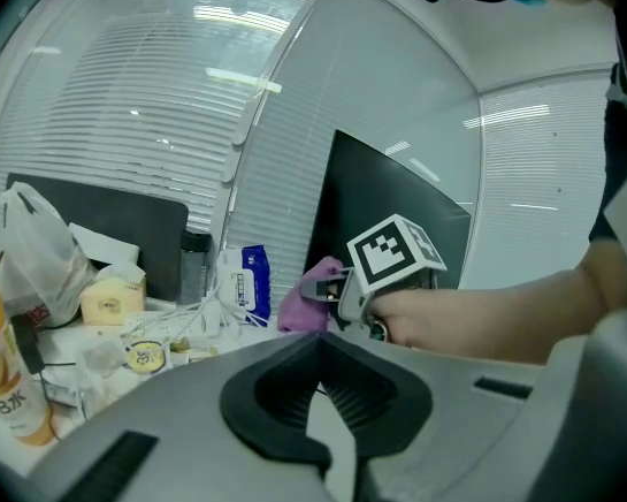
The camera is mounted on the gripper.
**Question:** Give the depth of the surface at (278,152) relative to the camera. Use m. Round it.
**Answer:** I'd estimate 0.42 m.

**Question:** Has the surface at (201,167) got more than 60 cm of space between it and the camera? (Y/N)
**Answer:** N

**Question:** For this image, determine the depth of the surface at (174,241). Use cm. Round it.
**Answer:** It's 33 cm away.

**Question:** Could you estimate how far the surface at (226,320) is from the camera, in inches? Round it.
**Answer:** Its depth is about 14 in.

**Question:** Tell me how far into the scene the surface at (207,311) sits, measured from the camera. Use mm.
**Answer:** I'd estimate 287 mm.

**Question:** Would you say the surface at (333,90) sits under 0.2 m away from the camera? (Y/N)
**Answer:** N

